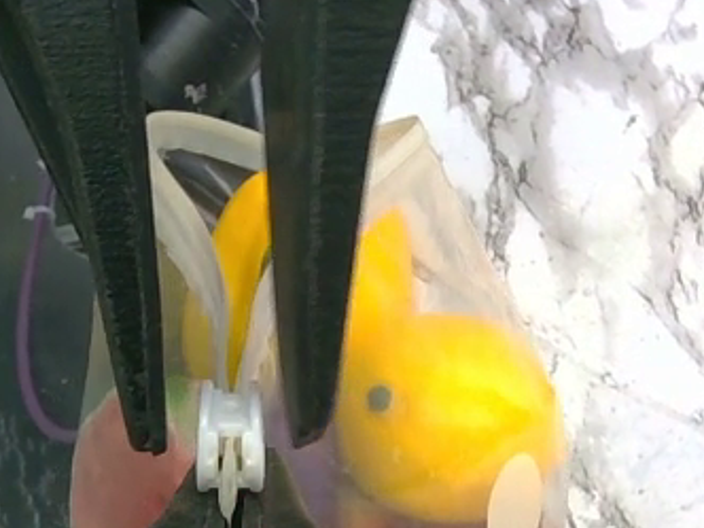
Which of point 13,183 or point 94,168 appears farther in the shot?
point 13,183

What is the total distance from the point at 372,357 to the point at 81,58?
12.7 centimetres

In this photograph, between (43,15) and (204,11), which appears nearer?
(43,15)

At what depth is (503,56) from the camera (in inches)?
20.82

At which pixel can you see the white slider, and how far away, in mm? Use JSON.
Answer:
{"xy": [230, 440], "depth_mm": 127}

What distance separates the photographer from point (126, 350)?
103 millimetres

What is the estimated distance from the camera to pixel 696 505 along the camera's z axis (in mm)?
404

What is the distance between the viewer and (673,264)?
0.46 m

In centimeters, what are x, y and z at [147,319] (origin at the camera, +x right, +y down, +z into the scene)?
(-2.6, 0.7, 10.3)

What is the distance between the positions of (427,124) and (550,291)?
5.07 inches

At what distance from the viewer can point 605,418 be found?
0.43 metres

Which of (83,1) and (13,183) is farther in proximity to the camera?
(13,183)

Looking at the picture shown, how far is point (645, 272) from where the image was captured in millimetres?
458

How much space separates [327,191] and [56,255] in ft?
1.46

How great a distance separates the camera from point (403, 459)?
0.638 ft

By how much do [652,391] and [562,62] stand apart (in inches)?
8.14

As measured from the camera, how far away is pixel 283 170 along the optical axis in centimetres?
11.4

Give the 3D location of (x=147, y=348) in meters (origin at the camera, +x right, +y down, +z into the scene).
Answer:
(-0.026, 0.011, 0.105)
